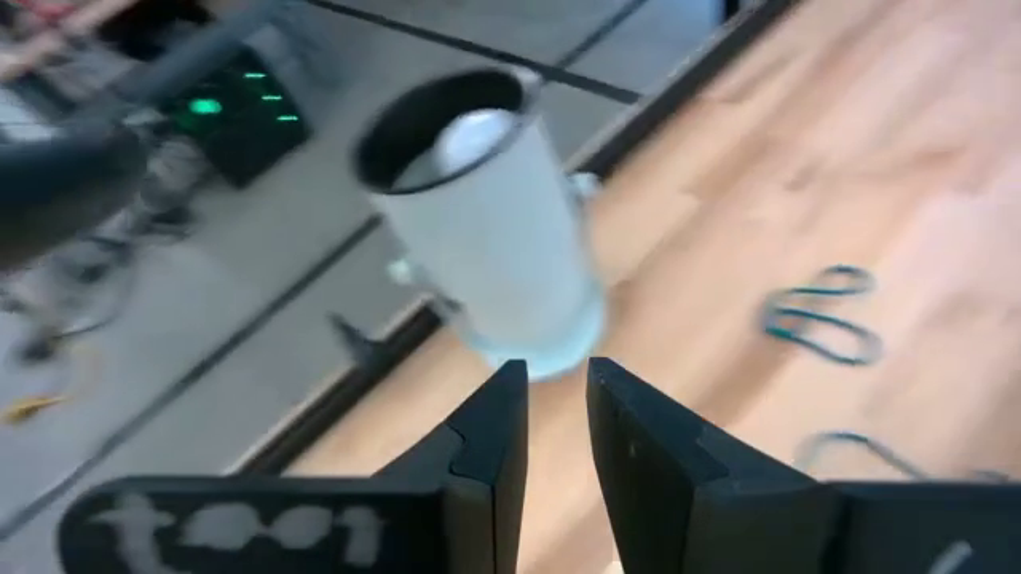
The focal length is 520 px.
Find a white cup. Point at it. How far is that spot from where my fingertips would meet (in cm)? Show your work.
Where the fingertips would meet: pixel (561, 382), depth: about 11.0 cm
White cup: pixel (495, 239), depth: about 27.4 cm
Forward = object depth - fingertip depth = 27.4 - 11.0 = 16.4 cm
Right of the fingertips: about -2.0 cm
Down from the fingertips: about -4.7 cm
Total distance = sqrt(forward^2 + right^2 + down^2) = sqrt(16.4^2 + (-2.0)^2 + (-4.7)^2) = 17.2 cm
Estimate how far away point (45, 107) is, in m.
2.246
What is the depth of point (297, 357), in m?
1.747
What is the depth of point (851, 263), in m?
0.358
